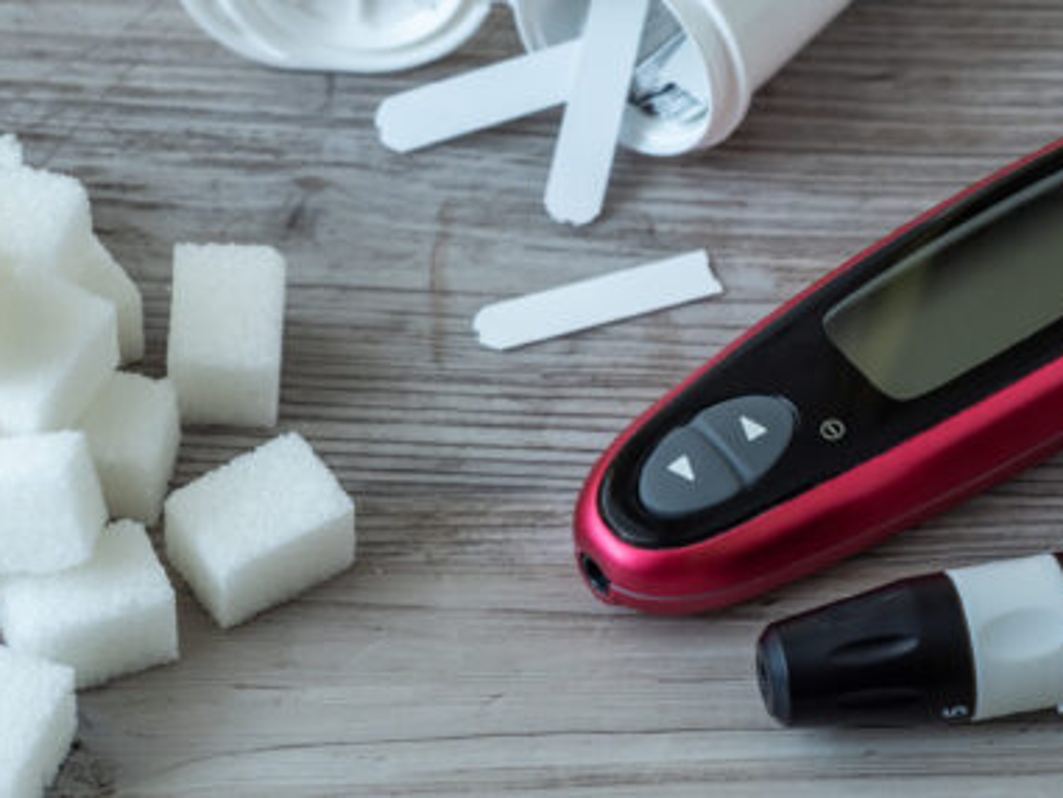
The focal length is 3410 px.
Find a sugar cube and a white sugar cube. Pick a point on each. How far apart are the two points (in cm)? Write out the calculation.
Sugar cube: pixel (260, 528), depth ~ 39.3 cm
White sugar cube: pixel (9, 506), depth ~ 38.2 cm
Difference across the image ~ 2.8 cm
Depth difference = 39.3 - 38.2 = 1.1 cm
Total distance = sqrt(difference across the image**2 + depth difference**2) = sqrt(2.8**2 + 1.1**2) = 3.0 cm
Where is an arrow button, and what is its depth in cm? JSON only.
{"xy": [684, 475], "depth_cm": 39.0}
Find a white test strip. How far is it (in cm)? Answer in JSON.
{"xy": [595, 302], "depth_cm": 42.7}
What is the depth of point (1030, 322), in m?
0.40
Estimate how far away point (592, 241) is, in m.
0.44
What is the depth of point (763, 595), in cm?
39.9
